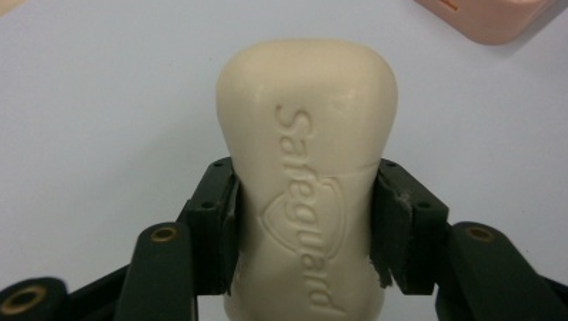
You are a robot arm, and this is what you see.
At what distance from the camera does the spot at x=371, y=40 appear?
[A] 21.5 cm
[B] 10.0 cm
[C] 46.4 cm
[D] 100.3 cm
A
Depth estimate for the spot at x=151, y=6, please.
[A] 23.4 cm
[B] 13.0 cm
A
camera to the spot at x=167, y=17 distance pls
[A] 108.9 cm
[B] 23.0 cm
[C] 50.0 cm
B
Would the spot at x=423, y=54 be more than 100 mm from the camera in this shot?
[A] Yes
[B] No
A
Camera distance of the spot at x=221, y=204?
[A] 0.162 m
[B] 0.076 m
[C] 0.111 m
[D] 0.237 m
B
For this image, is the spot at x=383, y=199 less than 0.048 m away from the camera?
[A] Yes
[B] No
B
